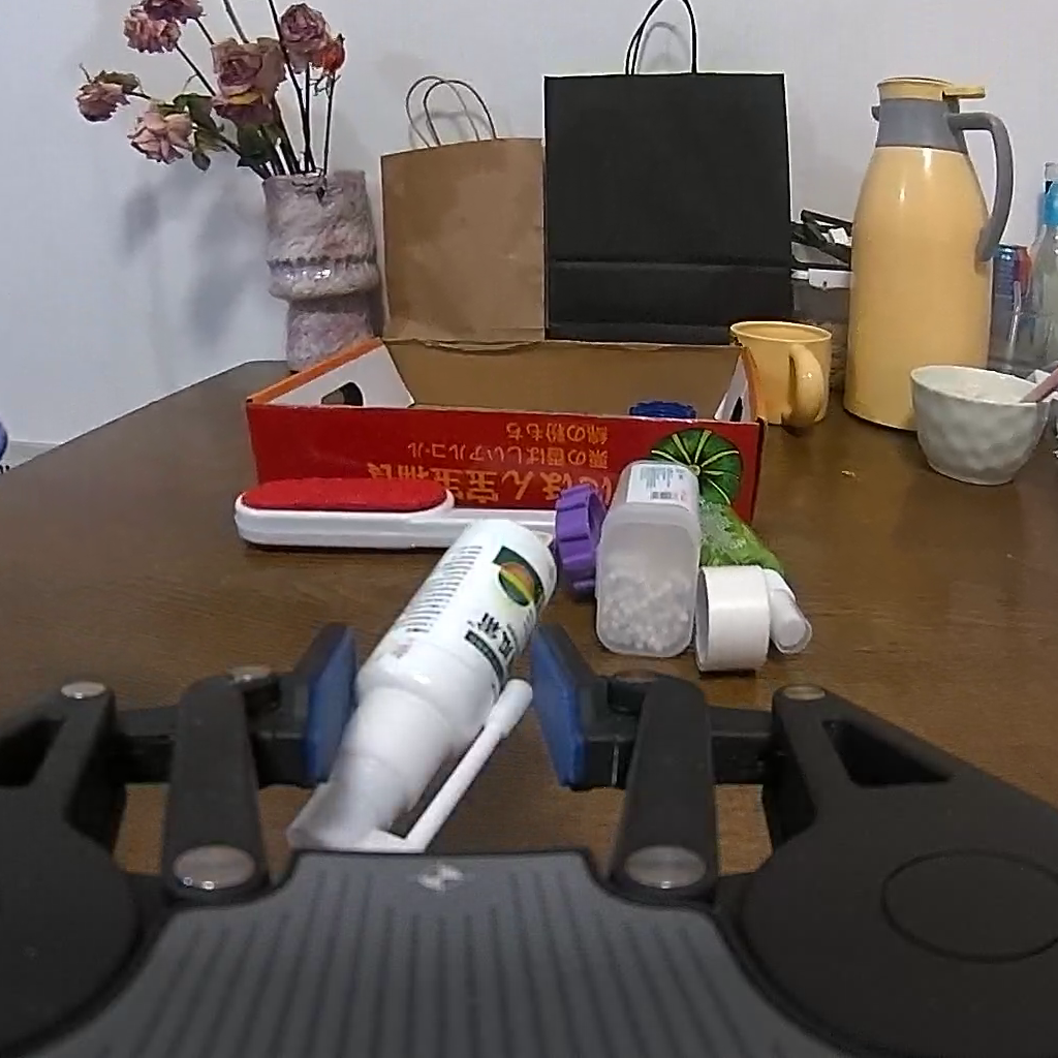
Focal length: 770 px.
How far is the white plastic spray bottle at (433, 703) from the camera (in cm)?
14.2
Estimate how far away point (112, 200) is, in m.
1.054
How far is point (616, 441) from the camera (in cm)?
42.2
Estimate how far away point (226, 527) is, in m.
0.483
